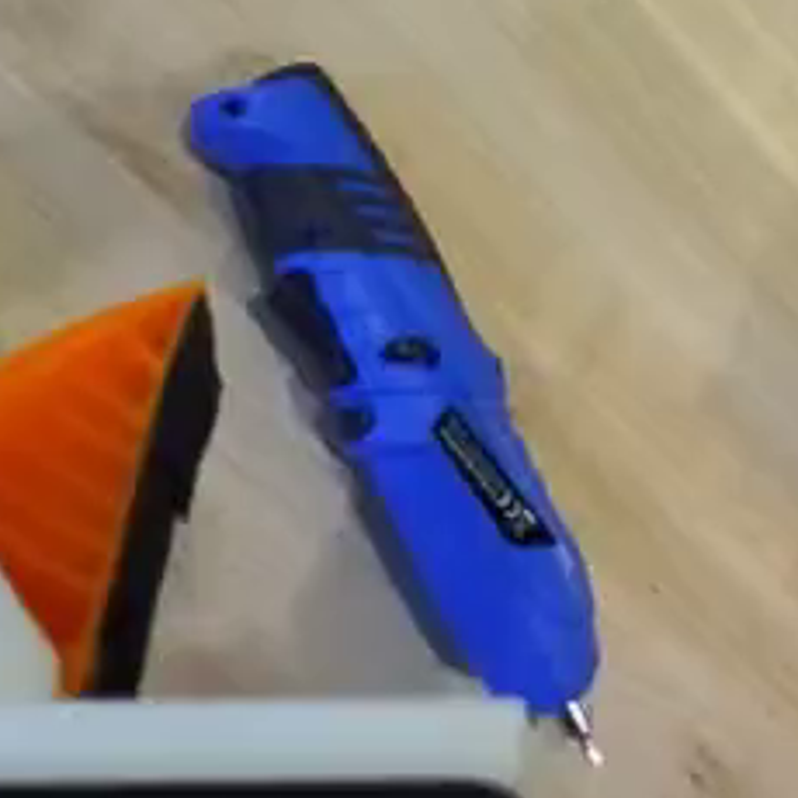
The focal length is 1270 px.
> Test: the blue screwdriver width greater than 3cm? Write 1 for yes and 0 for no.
1
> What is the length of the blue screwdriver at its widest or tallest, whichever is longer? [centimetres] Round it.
24cm
